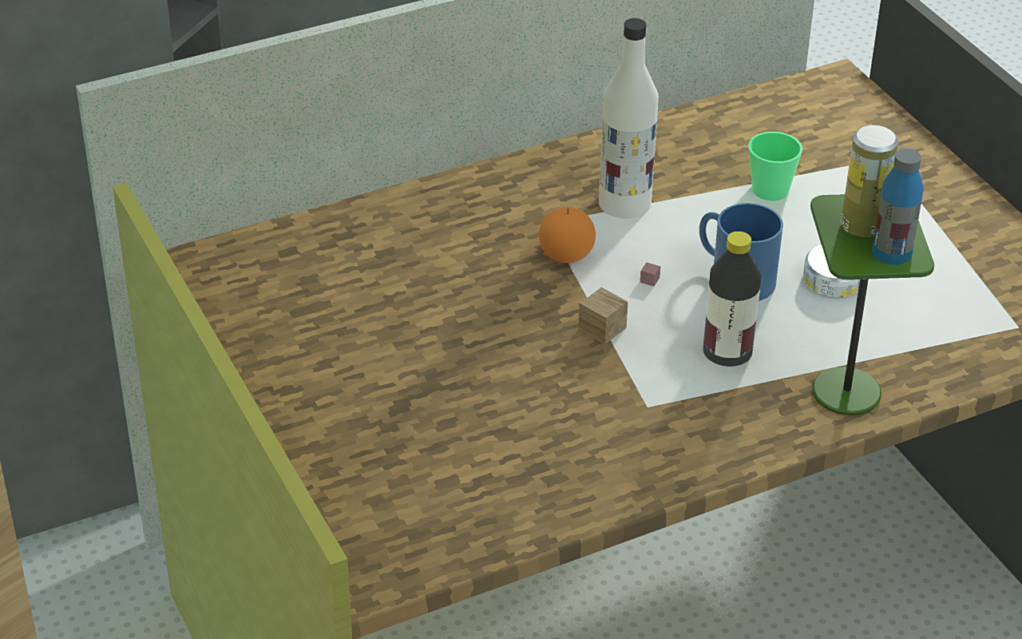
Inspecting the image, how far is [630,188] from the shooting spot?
289.0cm

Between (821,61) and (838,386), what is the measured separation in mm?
2006

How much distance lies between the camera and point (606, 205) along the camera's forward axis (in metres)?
2.926

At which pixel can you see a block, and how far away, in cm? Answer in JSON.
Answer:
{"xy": [603, 315], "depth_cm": 268.8}

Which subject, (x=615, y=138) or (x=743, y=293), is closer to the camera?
(x=743, y=293)

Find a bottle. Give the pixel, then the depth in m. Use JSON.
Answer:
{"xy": [628, 131], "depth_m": 2.828}

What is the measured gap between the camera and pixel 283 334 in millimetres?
2724

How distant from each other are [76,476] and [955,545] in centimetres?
145.8

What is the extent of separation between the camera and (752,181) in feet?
9.720

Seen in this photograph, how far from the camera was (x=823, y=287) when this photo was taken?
2.782 meters

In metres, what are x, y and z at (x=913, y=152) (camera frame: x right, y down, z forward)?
(0.465, -0.193, 2.362)

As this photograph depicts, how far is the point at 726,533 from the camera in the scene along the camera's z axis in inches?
134.47

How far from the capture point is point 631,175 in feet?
9.437

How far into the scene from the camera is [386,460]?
2542 mm

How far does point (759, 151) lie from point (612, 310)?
0.424m

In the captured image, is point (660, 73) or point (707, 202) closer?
point (707, 202)

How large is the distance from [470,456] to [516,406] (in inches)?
4.25

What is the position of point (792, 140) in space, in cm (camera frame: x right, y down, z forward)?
(40.7, -25.9, 295.2)

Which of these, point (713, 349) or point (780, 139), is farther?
point (780, 139)
